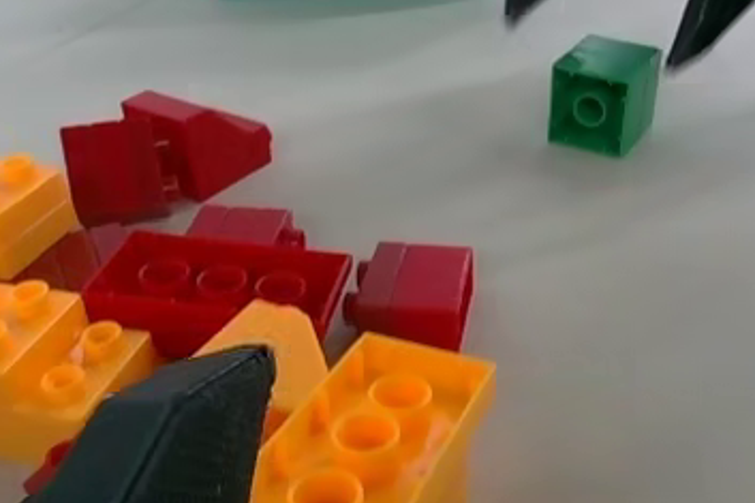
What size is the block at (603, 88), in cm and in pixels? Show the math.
Physical span ~ 4.2 cm
Endpoints: (592, 153), (612, 39)
Span in pixels = sqrt((612 - 592)**2 + (153 - 39)**2) = 116 px
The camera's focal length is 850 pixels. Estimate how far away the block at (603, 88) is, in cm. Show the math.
Depth = focal length * physical span / span in pixels = 850 * 4.2 / 116 = 30.8 cm
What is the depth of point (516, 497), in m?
0.184
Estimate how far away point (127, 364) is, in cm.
19.0
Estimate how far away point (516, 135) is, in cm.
33.1
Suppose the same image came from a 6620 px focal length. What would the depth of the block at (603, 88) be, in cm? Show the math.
Depth = focal length * physical span / span in pixels = 6620 * 4.2 / 116 = 239.7 cm
